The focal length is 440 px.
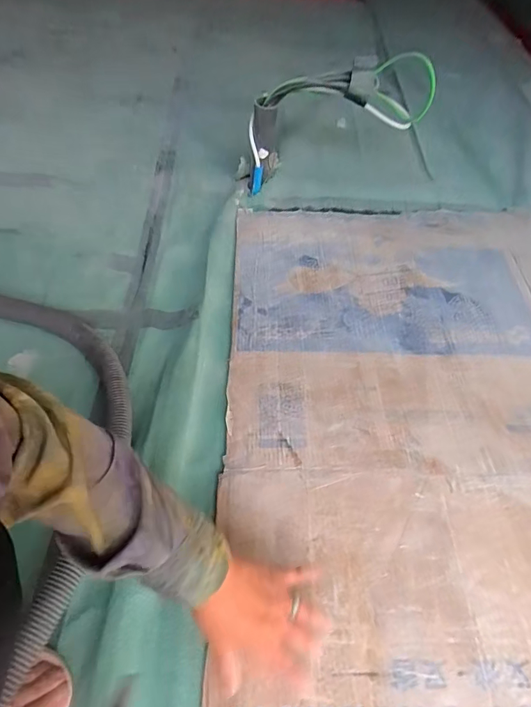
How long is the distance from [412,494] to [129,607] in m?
0.401

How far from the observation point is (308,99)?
1.128 m

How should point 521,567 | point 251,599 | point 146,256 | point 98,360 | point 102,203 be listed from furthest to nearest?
point 102,203 > point 146,256 > point 98,360 > point 521,567 > point 251,599

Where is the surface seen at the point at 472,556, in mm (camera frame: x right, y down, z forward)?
(276, 271, 586)

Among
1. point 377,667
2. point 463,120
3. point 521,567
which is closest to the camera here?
point 377,667

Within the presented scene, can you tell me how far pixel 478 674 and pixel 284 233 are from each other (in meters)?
0.808

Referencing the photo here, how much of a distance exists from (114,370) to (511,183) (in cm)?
110.6

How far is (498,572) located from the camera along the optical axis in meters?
0.579

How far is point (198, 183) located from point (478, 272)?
2.114 feet

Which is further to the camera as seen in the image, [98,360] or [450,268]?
[450,268]

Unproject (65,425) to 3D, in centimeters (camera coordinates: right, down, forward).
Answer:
(-15.1, 5.4, 33.1)

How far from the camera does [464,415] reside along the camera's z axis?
28.17 inches

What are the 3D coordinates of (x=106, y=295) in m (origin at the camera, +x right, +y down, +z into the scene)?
(-0.307, -0.113, 0.850)

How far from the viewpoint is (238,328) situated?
0.797 m

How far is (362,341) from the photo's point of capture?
79.6 cm

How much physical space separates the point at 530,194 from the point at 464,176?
0.171m

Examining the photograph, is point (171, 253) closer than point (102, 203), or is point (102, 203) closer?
point (171, 253)

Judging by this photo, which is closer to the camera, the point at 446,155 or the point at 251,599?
the point at 251,599

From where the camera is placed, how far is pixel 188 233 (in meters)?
0.933

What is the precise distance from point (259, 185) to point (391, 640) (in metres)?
0.887

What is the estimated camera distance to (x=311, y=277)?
87.8 cm

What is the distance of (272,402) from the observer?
711 mm

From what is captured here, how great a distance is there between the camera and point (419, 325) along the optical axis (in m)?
0.823
